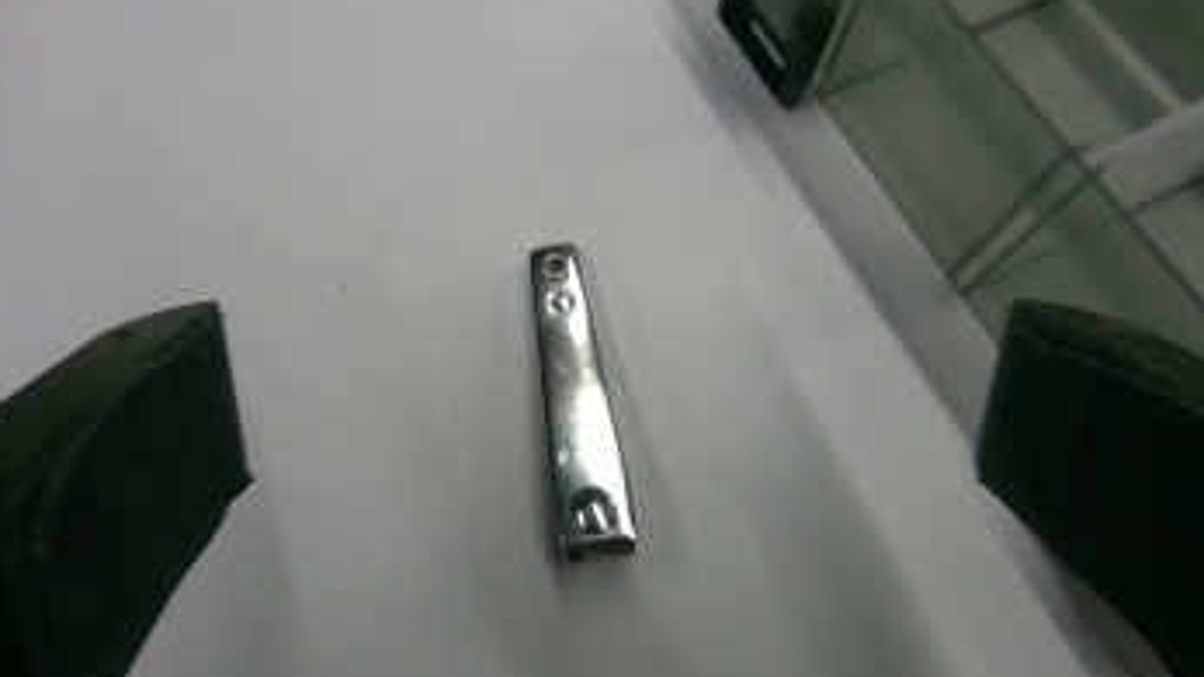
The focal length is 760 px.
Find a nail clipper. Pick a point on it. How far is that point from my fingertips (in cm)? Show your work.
Where the fingertips would meet: at (613, 383), depth ≈ 11.2 cm
Nail clipper: at (577, 400), depth ≈ 12.9 cm
Ahead = object depth − fingertip depth = 12.9 − 11.2 = 1.7 cm
Right of the fingertips ≈ -0.5 cm
Down from the fingertips ≈ 0.4 cm
Total distance = √(ahead² + right² + down²) = √(1.7² + (-0.5)² + 0.4²) = 1.8 cm
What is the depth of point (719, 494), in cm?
12.7
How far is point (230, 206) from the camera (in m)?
0.153
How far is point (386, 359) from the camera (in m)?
0.139
